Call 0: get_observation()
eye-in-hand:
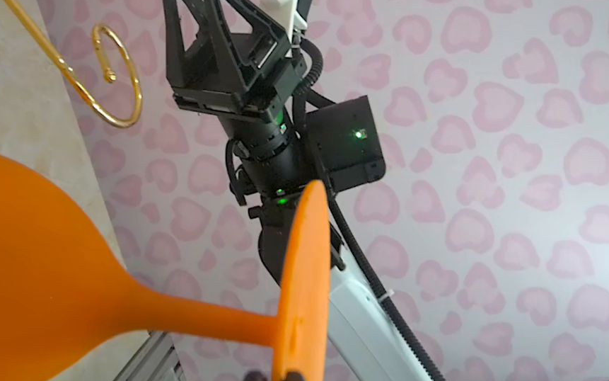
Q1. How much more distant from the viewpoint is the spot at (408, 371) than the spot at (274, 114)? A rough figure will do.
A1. 9 centimeters

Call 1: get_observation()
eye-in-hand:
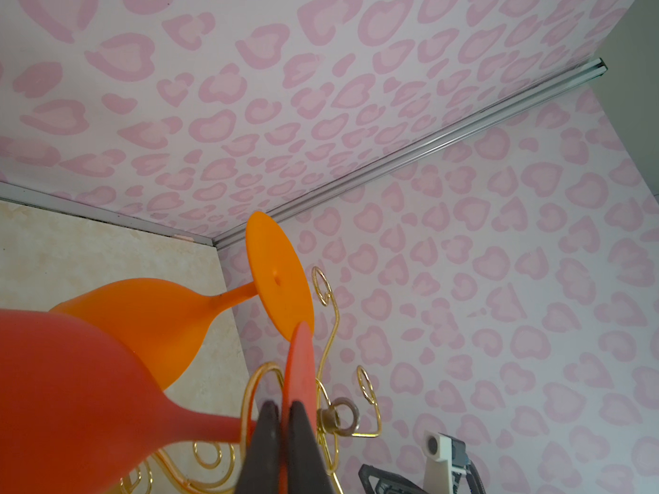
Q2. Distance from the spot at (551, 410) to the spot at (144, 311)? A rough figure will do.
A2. 83 centimeters

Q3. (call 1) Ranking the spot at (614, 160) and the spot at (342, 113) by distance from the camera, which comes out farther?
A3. the spot at (614, 160)

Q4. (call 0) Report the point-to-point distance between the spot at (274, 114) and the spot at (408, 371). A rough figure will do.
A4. 24 centimeters

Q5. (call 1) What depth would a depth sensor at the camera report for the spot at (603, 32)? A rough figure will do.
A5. 68 centimeters

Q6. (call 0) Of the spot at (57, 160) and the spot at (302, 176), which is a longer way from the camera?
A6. the spot at (57, 160)

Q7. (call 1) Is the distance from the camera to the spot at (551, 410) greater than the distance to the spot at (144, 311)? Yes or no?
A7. yes

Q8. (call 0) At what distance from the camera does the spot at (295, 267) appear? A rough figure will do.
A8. 10 centimeters

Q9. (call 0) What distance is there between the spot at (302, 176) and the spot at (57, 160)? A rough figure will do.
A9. 43 centimeters

